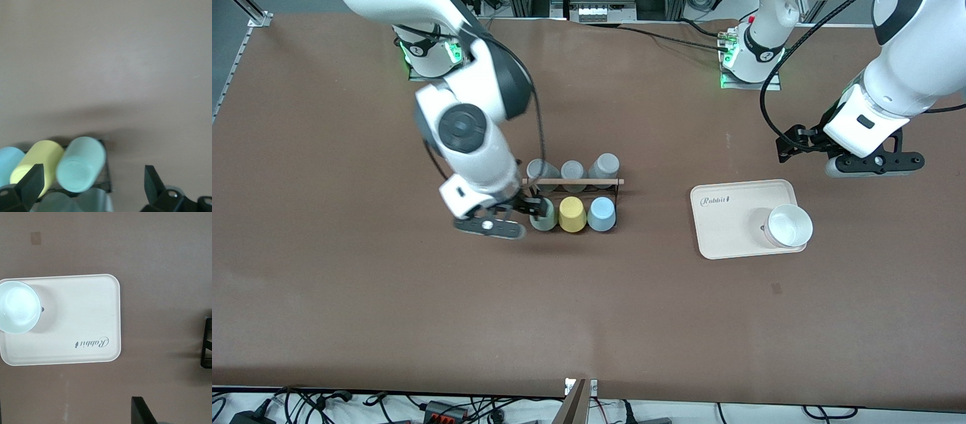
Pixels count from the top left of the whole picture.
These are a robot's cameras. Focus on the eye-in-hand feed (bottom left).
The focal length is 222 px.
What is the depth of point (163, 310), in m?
0.56
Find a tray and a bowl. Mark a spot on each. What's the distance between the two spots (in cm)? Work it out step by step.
Tray: pixel (80, 322), depth ≈ 55.9 cm
Bowl: pixel (13, 307), depth ≈ 53.8 cm
Gap in the image plane ≈ 16.5 cm
Depth gap = 55.9 - 53.8 = 2.1 cm
Total distance = sqrt(gap in the image plane^2 + depth gap^2) = sqrt(16.5^2 + 2.1^2) = 16.6 cm
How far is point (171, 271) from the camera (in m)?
0.54
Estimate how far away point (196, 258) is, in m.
0.54
